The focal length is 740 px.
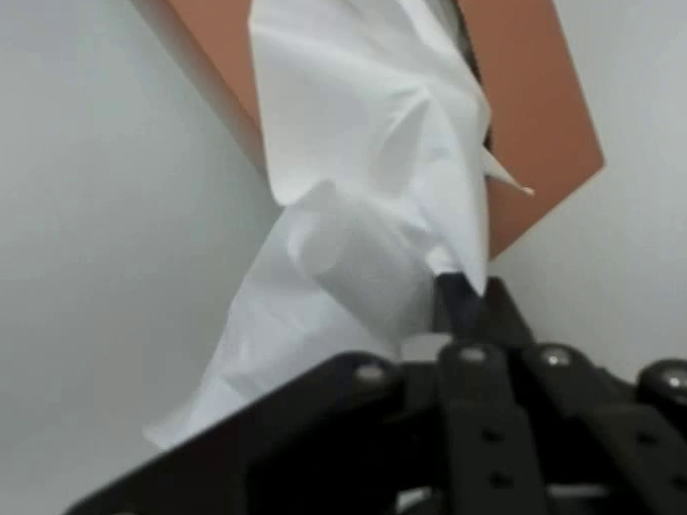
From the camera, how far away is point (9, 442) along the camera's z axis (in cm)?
39.4

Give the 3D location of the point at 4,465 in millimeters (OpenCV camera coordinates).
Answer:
(-182, 112, 400)

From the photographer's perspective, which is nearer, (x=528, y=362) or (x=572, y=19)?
(x=528, y=362)

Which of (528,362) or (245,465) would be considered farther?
(528,362)

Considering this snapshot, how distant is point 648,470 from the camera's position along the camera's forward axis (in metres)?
0.09

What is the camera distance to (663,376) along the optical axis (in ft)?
0.40

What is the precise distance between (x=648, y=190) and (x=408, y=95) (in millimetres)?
425

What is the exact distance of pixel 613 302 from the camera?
58.2 cm

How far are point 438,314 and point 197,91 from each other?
0.22 meters

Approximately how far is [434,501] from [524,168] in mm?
223

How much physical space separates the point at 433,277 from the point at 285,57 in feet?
0.20

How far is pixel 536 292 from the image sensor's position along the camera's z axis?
1.755ft

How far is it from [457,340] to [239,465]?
0.05 meters

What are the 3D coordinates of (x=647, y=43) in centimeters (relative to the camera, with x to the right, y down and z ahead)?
(19.3, -13.7, 47.2)

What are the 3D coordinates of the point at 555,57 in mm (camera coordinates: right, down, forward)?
(80, -76, 280)

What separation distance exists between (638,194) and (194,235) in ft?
1.08

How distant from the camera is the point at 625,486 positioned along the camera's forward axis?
9.1 cm

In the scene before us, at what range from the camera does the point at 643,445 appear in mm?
97

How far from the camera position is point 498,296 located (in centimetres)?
15.7

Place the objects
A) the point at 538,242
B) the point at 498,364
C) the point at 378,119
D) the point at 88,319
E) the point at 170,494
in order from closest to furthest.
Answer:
the point at 170,494 < the point at 498,364 < the point at 378,119 < the point at 88,319 < the point at 538,242

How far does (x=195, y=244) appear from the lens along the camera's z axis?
0.39 m

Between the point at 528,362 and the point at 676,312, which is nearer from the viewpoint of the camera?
the point at 528,362

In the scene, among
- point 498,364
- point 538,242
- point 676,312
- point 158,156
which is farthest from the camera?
point 676,312
